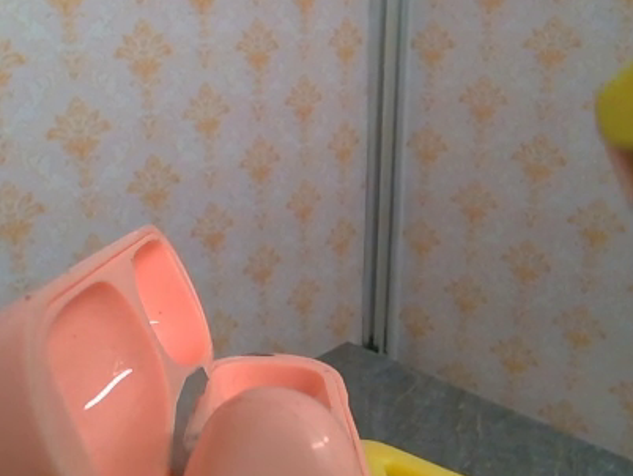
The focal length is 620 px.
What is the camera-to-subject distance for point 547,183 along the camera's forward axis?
715 millimetres

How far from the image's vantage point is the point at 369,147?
830mm

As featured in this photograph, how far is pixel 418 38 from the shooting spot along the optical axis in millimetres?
777

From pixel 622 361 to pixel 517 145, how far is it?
264 mm

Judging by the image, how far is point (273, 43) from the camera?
672mm

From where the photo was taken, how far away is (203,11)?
597mm

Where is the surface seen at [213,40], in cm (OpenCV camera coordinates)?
(-10.3, -19.7, 61.3)

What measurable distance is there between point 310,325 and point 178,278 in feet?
2.447

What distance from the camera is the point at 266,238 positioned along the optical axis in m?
0.731

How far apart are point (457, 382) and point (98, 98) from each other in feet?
1.960

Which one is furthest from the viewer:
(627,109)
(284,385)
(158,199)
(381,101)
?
(381,101)

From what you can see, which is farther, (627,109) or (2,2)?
(2,2)

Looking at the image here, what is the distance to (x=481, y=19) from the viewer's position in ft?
2.360

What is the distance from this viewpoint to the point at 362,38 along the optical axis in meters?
0.780

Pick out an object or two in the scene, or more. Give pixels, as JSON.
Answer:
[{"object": "lid", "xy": [52, 427]}]

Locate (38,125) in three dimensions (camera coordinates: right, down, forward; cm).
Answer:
(-23.2, -9.4, 49.8)

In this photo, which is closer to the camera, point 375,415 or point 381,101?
point 375,415

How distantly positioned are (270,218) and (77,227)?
0.245m
